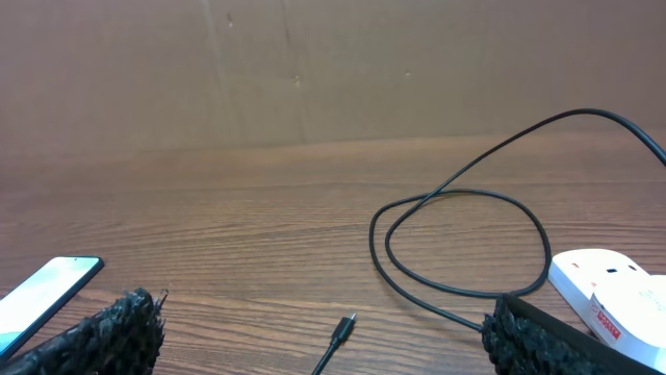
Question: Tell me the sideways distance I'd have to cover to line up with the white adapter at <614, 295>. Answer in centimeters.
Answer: Right: 20.3 cm

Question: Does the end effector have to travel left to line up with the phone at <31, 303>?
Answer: Yes

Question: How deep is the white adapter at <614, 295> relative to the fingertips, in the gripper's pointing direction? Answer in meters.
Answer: ~0.115 m

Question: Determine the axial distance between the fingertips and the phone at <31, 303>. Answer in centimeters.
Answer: ~19.4 cm

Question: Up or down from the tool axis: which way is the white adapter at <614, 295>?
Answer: Down

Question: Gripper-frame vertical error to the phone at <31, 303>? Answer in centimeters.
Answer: Down: 18.7 cm

